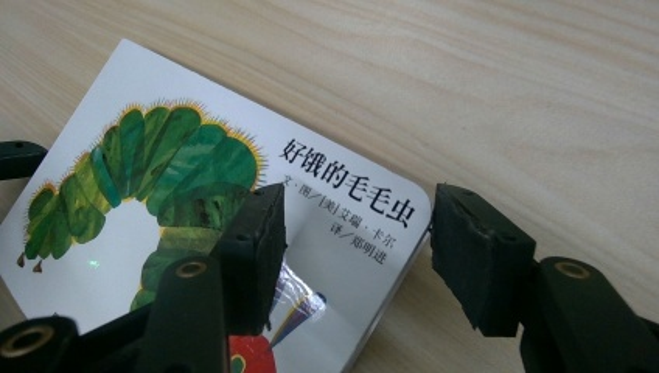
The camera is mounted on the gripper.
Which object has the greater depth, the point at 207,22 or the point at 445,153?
The point at 207,22.
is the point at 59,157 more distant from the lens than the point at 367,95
Yes.
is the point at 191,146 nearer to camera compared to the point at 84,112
Yes.
